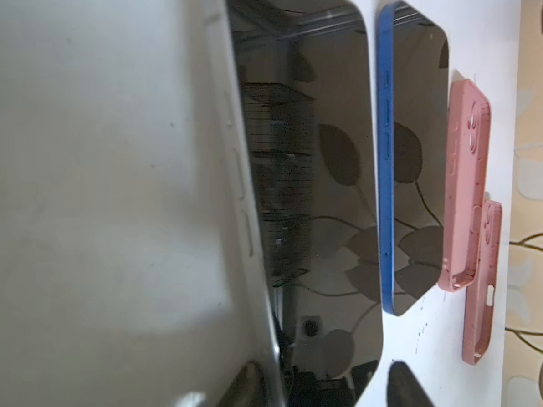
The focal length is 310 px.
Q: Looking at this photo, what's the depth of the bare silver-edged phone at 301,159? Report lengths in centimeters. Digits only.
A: 9.7
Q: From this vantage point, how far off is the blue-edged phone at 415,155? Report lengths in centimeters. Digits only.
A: 15.2
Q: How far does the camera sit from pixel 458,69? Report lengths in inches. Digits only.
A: 8.5
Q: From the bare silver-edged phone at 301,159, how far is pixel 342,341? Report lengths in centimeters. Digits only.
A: 7.0
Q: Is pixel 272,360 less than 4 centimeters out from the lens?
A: No
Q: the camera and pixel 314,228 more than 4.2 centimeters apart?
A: Yes
